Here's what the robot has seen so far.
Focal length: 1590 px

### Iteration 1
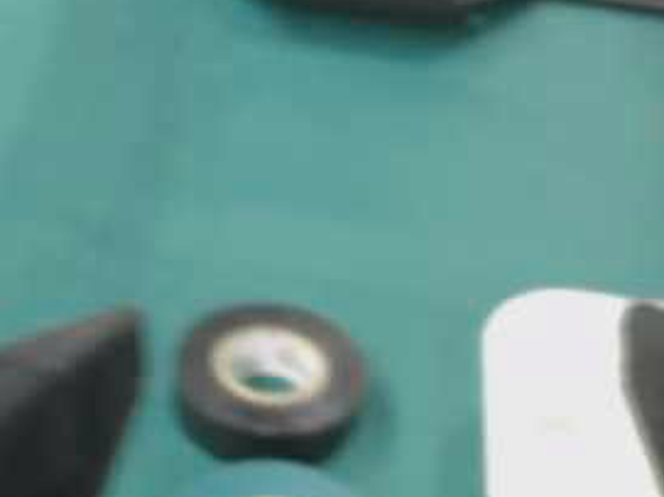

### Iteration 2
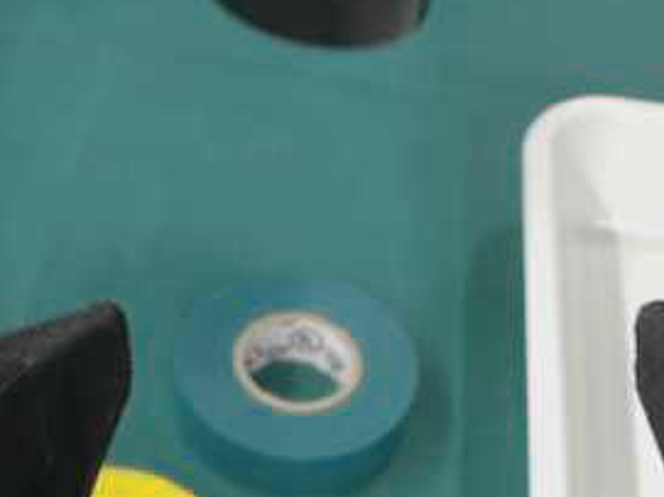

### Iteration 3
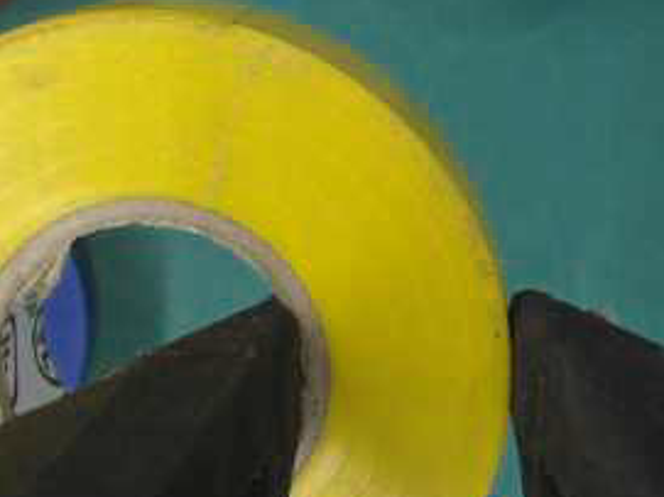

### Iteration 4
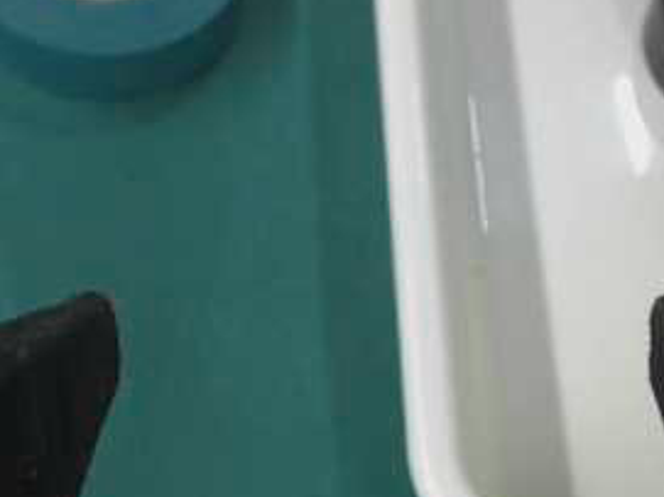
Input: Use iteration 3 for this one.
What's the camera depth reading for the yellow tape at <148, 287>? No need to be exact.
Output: Maybe 32cm.
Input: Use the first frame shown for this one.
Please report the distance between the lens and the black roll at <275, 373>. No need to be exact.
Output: It's roughly 54cm from the lens.
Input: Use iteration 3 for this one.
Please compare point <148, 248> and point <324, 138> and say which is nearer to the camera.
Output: Going with point <324, 138>.
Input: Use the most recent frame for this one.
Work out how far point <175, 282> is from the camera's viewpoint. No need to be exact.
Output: Its depth is about 36cm.
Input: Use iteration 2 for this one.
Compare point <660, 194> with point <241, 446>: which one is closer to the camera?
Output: I'd say point <241, 446>.
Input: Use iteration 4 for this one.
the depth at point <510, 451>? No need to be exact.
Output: It's about 35cm away.
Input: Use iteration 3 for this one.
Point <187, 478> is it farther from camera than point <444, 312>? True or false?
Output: False.
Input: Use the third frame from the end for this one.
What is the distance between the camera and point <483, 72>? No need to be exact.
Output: Depth: 58cm.
